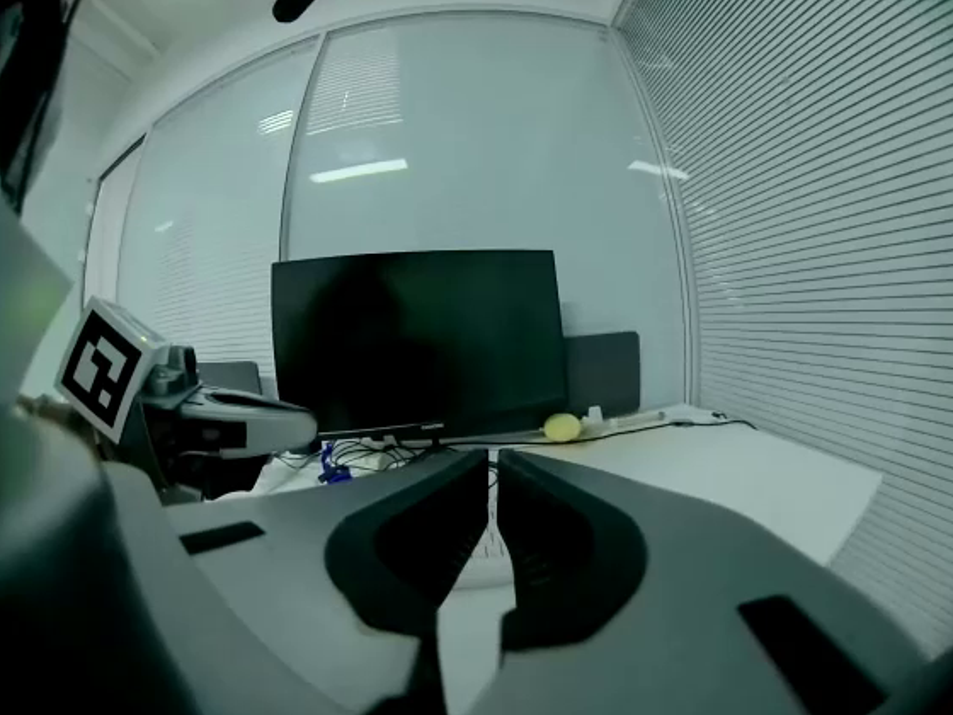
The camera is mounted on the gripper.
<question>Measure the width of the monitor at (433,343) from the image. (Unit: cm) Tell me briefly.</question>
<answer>Somewhere near 38.0 cm.</answer>
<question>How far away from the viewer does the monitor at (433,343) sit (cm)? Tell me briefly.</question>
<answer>Its depth is about 50.5 cm.</answer>
